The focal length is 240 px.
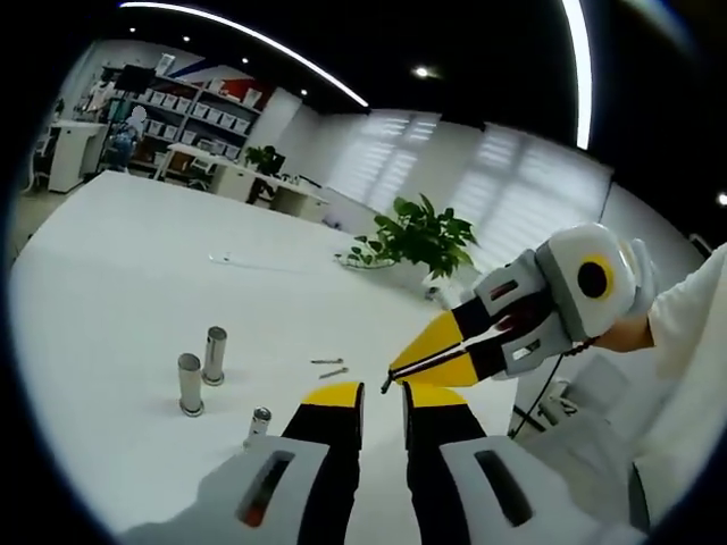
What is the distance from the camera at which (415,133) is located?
3.158 m

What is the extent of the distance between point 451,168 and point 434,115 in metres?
1.108

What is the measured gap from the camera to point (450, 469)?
0.046m

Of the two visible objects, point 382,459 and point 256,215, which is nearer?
point 382,459

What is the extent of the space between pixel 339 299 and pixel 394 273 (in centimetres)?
40.7

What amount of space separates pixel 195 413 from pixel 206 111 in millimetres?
5338

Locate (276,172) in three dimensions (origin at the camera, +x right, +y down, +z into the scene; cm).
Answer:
(-161.9, -166.0, 329.4)

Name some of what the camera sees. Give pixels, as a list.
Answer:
- white workbench (138,261)

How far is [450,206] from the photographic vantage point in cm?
269.2

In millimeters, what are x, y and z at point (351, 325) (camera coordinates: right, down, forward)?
(-55, 96, 470)

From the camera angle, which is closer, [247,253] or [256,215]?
[247,253]

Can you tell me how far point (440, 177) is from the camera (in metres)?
2.824

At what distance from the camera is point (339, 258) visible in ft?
2.798

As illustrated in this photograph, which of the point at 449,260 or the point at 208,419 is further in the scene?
the point at 449,260

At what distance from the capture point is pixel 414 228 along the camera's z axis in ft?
2.846

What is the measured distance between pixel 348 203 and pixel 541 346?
151.28 inches

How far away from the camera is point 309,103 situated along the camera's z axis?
4.353 m

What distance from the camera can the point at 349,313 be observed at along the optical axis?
509 mm
